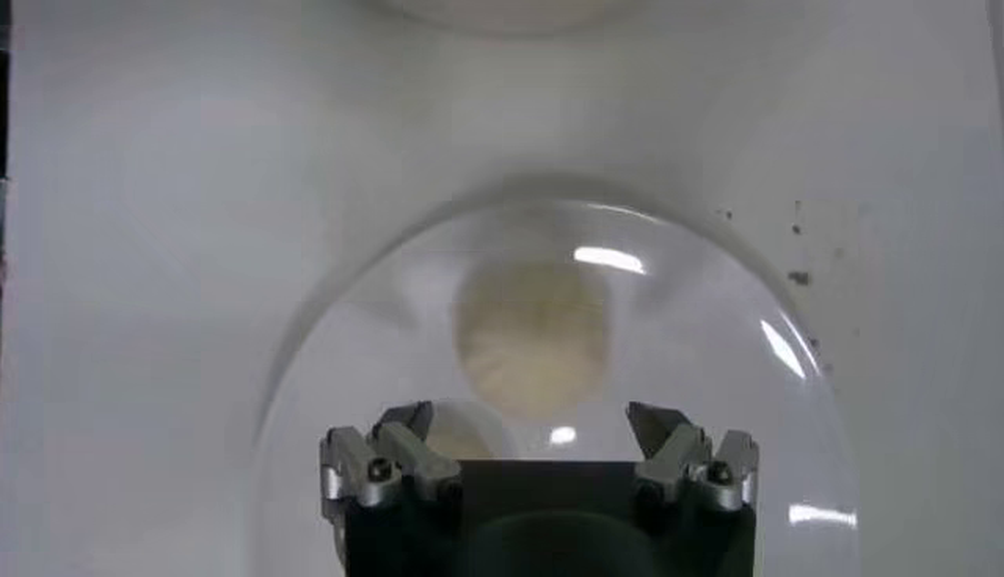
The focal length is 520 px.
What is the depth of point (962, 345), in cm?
29.1
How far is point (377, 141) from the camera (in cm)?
27.4
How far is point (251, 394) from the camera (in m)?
0.26
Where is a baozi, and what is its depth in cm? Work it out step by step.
Position in the image: (531, 333)
Edge pixels: (531, 256), (531, 420)
Apparent span = 420 - 256 = 164 px
True span ≈ 8.6 cm
Depth = focal length * true span / apparent span = 520 * 8.6 / 164 = 27.3 cm
